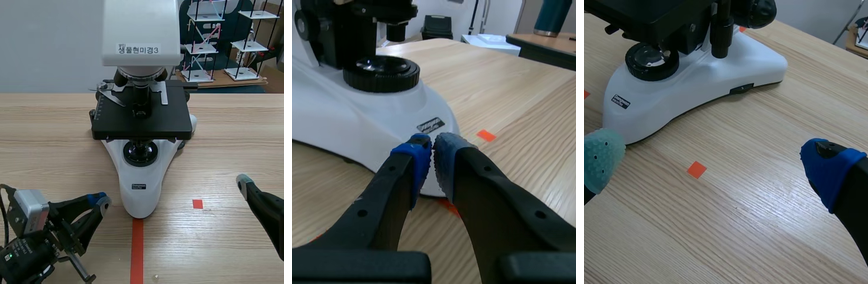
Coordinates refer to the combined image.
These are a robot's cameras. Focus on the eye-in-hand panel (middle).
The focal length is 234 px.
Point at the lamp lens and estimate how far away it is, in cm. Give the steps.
Position in the image: (380, 70)
Endpoints: (343, 74), (419, 74)
Apparent size = 419 - 343 = 76 px
Physical size ≈ 6.1 cm
Depth = focal length · physical size / apparent size = 234 · 6.1 / 76 = 18.8 cm
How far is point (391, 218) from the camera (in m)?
0.100
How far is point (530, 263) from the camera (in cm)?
5.5
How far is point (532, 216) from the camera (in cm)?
8.4
